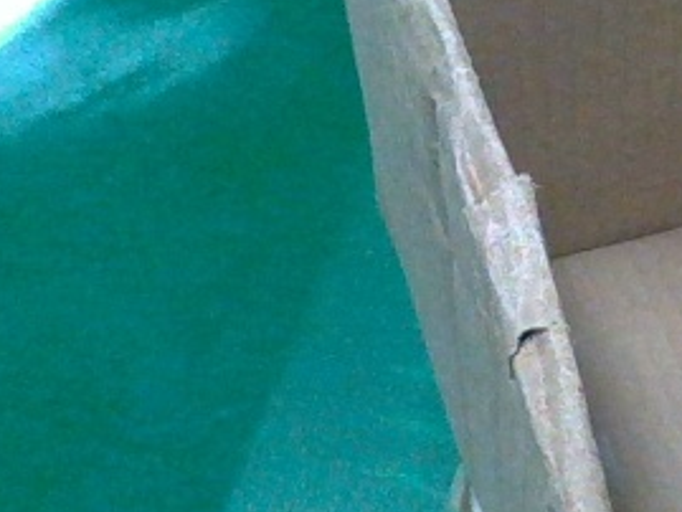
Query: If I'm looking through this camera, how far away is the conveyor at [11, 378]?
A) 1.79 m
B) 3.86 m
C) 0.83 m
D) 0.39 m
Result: D) 0.39 m
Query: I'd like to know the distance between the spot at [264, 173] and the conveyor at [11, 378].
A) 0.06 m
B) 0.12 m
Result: B) 0.12 m
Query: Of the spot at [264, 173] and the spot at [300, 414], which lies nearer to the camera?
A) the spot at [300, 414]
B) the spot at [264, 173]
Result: A) the spot at [300, 414]
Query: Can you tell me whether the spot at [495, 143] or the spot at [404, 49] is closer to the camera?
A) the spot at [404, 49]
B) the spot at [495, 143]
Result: B) the spot at [495, 143]
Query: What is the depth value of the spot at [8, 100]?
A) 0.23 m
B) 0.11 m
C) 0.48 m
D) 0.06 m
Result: C) 0.48 m
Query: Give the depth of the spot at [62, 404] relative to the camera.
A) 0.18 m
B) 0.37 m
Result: B) 0.37 m
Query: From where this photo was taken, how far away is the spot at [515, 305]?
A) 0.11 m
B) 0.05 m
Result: A) 0.11 m
